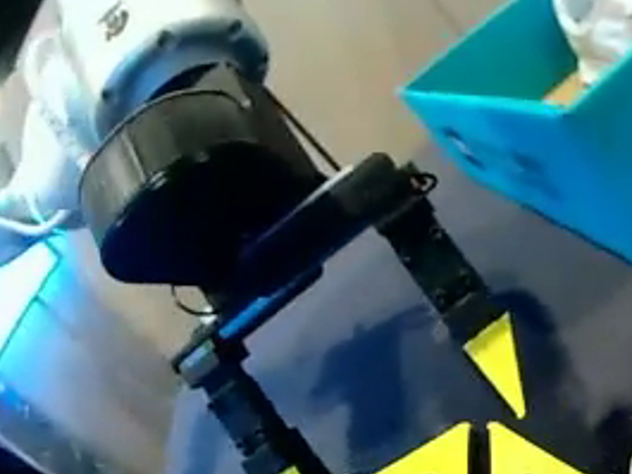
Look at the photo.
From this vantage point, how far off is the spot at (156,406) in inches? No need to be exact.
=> approximately 84 inches
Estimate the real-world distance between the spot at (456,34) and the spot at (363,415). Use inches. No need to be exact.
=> approximately 63 inches
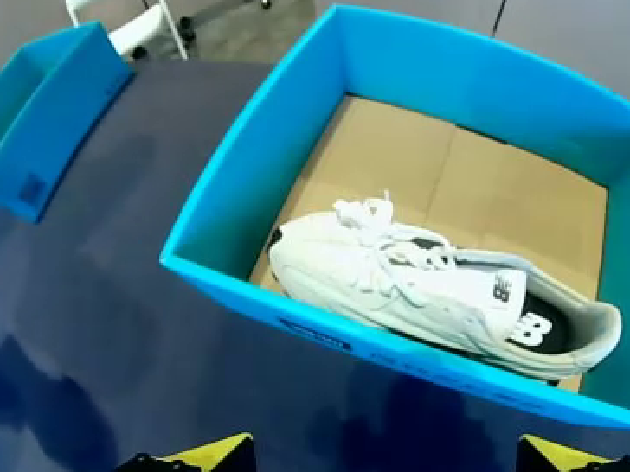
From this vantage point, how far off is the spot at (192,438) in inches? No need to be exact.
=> approximately 12 inches
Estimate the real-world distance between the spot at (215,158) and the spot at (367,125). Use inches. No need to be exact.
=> approximately 9 inches
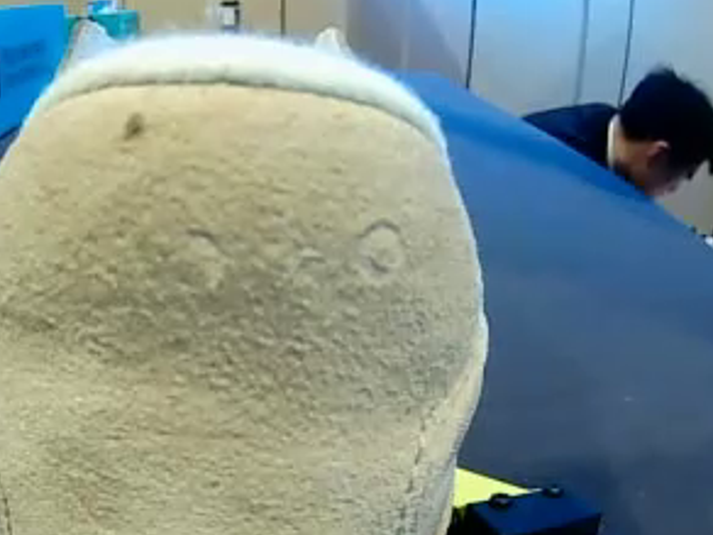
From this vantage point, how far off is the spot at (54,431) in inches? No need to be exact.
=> approximately 2 inches
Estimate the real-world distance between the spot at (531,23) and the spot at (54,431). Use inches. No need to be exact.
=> approximately 88 inches
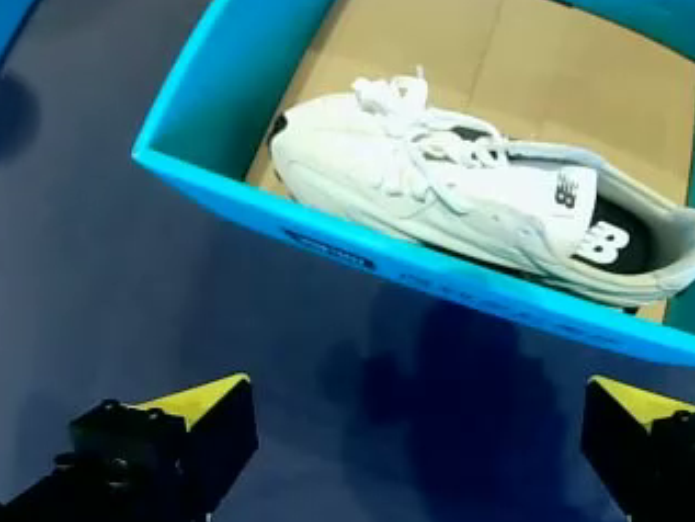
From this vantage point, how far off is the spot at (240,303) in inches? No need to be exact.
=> approximately 14 inches
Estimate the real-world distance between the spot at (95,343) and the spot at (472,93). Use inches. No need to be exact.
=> approximately 15 inches
